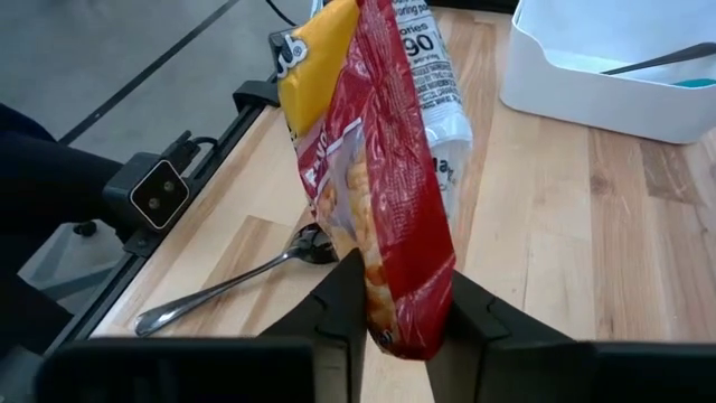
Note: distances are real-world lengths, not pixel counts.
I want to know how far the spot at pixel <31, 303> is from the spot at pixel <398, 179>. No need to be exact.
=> about 80 centimetres
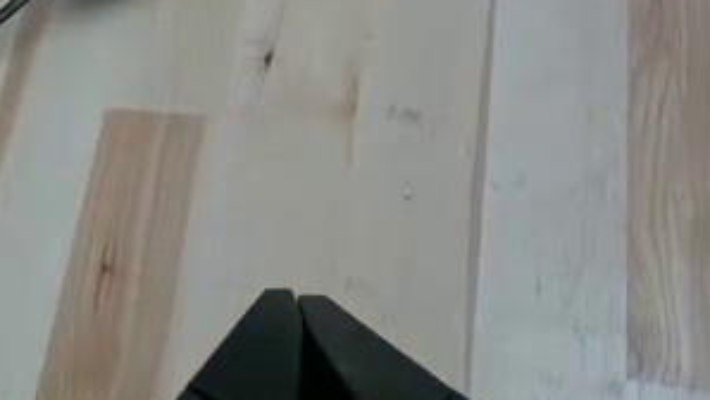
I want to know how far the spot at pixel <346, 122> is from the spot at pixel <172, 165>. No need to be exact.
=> about 6 centimetres
